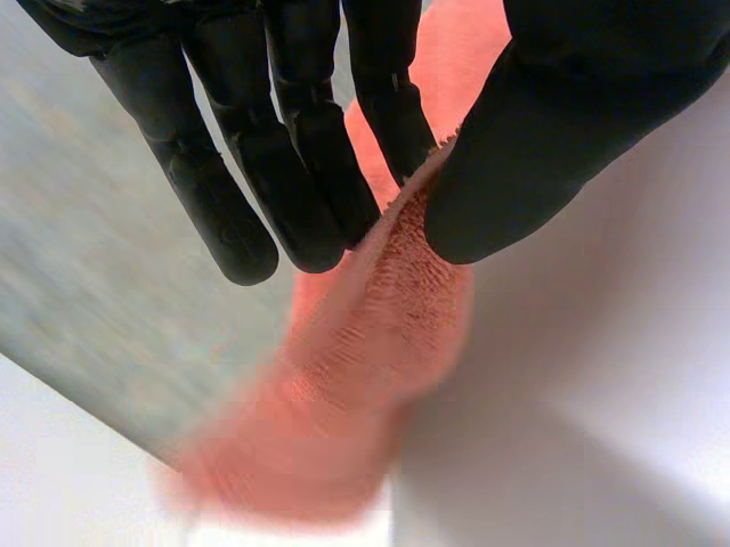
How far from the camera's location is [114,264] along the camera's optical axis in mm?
584

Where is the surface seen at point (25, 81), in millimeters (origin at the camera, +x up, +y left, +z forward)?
(237, 411, 536)

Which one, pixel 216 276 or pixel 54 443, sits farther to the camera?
pixel 216 276

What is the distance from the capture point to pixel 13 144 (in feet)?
1.770

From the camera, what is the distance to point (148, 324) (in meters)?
0.604

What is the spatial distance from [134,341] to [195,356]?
82mm

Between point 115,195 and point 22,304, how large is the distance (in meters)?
0.181

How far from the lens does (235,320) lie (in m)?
0.634

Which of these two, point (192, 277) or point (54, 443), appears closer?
point (54, 443)

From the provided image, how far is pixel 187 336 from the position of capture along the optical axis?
61.9 centimetres

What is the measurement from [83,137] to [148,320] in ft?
0.812

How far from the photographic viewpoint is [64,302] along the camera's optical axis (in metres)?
0.574

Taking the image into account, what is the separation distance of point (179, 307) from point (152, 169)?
0.612 ft

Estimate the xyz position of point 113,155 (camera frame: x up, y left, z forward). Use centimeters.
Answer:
(15.6, 32.4, 56.9)

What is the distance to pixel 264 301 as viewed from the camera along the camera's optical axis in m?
0.641

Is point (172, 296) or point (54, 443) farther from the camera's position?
point (172, 296)

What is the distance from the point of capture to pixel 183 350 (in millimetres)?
620

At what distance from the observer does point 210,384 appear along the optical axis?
2.083 feet

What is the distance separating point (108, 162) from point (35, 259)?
0.153 meters

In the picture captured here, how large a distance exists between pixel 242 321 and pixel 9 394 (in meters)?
0.276

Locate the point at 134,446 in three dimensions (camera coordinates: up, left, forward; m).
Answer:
(-0.225, 0.309, 0.591)
